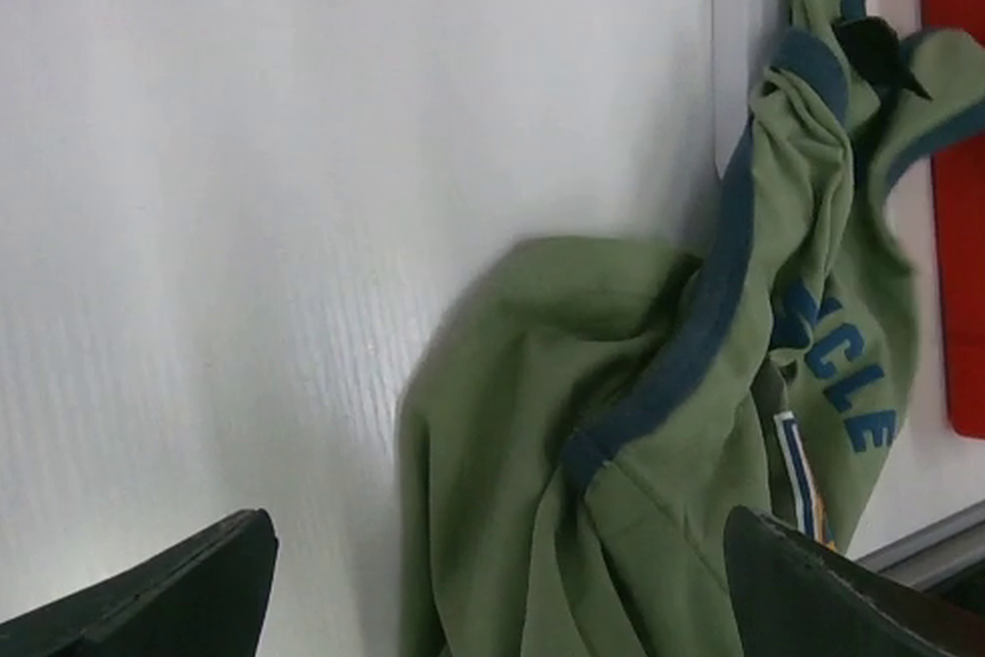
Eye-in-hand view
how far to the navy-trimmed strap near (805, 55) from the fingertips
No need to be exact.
approx. 11in
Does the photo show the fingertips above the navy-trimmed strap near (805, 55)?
no
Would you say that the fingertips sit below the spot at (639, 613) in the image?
no
